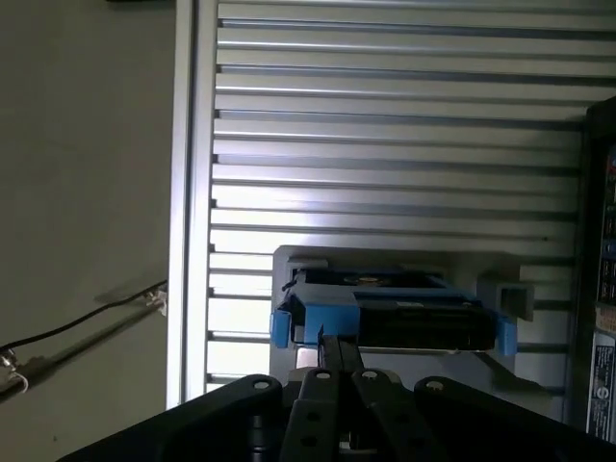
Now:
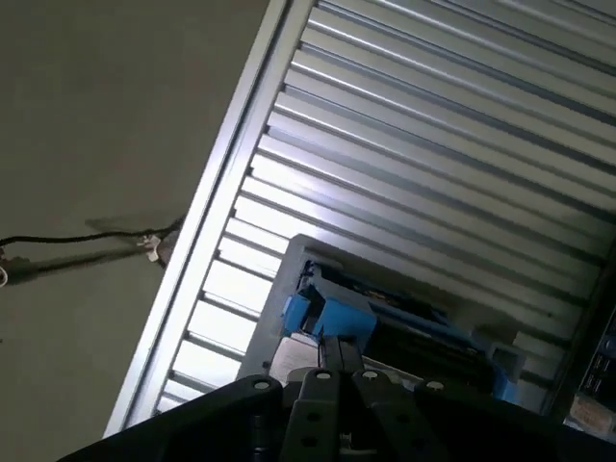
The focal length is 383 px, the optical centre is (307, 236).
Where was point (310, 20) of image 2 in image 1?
[219, 42]
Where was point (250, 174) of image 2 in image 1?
[215, 206]
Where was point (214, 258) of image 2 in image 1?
[209, 296]
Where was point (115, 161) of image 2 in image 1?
[96, 232]
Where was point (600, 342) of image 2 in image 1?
[601, 248]
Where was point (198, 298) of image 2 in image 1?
[207, 340]
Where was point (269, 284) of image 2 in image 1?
[269, 303]
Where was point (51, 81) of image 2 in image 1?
[11, 178]
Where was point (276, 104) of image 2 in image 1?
[216, 131]
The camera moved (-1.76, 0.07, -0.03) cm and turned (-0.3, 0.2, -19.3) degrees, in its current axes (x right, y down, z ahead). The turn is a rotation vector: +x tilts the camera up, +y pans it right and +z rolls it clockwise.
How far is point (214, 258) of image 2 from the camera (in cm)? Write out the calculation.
Same point in image 1: (209, 296)
Lens distortion: small
Corrected for the turn = (209, 296) rotated by (0.3, -0.2, 19.3) degrees = (194, 258)
Shift in x = 194 - 214 = -20 px
Pixels from centre = 194 - 307 = -113 px
Depth = (focal length * move right - pixels from centre * move ahead) / shift = (383 * (-1.76) - (-113) * (-0.03)) / (-20) = (-674.08 - 3.39) / (-20) = -677.47 / (-20) = 33.9 cm
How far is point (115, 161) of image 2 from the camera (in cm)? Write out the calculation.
Same point in image 1: (96, 232)
Lens distortion: small
Corrected for the turn = (96, 232) rotated by (0.3, -0.2, 19.3) degrees = (108, 160)
Shift in x = 108 - 115 = -7 px, too small to triangulate
Depth by eye: about 107.9 cm
